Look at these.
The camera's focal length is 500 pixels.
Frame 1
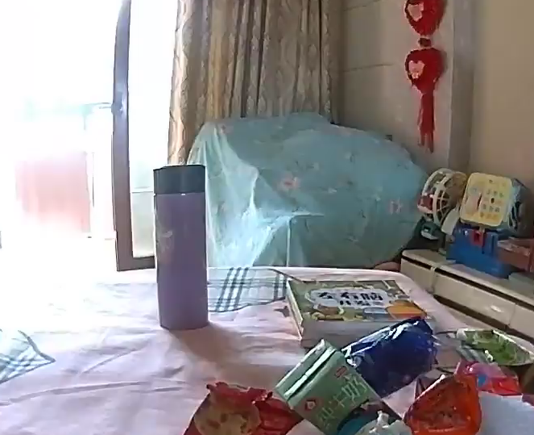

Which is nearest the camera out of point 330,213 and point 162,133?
point 330,213
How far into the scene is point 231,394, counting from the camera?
~0.33 m
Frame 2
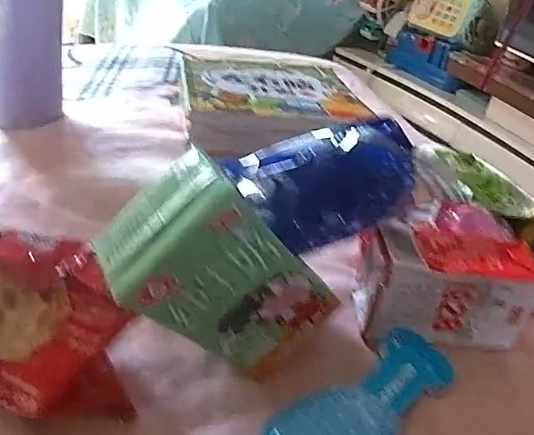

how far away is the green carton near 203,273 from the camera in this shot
~0.15 m
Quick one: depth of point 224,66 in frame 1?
~2.58 m
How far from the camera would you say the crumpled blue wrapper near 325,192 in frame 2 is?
~0.20 m
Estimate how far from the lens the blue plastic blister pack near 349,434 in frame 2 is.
~0.16 m
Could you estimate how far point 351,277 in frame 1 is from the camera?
~0.80 m
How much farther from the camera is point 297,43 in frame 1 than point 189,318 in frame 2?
2.57 m
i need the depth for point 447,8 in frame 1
~1.95 m
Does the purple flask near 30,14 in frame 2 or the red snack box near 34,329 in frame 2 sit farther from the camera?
the purple flask
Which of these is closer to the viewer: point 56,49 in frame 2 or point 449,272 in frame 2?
point 449,272 in frame 2
